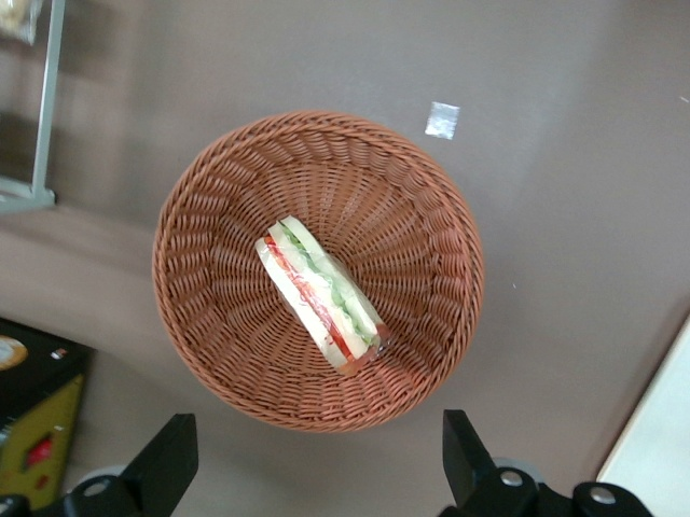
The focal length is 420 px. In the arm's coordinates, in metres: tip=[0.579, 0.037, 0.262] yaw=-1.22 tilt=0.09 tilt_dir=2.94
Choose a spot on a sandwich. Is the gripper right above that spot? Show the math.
Sandwich: at (319, 294)
Going straight down, the gripper lands at: (342, 273)
Offset right in the image ≈ -0.019 m
Offset up in the image ≈ -0.013 m
Image right, in the arm's axes = (cos(yaw), sin(yaw)) = (cos(-1.22), sin(-1.22)) = (0.344, -0.939)
Image up, in the arm's axes = (-sin(yaw), cos(yaw)) = (0.939, 0.344)
Move = offset right × image right + offset up × image up = -0.019 × (0.344, -0.939) + (-0.013) × (0.939, 0.344) = (-0.019, 0.013) m
New position = tip + move = (0.579, 0.037) + (-0.019, 0.013) = (0.560, 0.050) m
Distance to move = √((-0.019)² + 0.013²) = 0.023 m
Lined up (within 0.02 m)? 0.023 ≥ 0.02, so no
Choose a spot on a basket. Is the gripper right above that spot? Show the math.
Basket: at (216, 215)
Going straight down, the gripper lands at: (342, 273)
Offset right in the image ≈ -0.124 m
Offset up in the image ≈ 0.041 m
Image right, in the arm's axes = (cos(yaw), sin(yaw)) = (cos(-1.22), sin(-1.22)) = (0.344, -0.939)
Image up, in the arm's axes = (-sin(yaw), cos(yaw)) = (0.939, 0.344)
Move = offset right × image right + offset up × image up = -0.124 × (0.344, -0.939) + 0.041 × (0.939, 0.344) = (-0.004, 0.131) m
New position = tip + move = (0.579, 0.037) + (-0.004, 0.131) = (0.575, 0.168) m
Distance to move = √((-0.004)² + 0.131²) = 0.131 m
Lined up (within 0.02 m)? 0.131 ≥ 0.02, so no
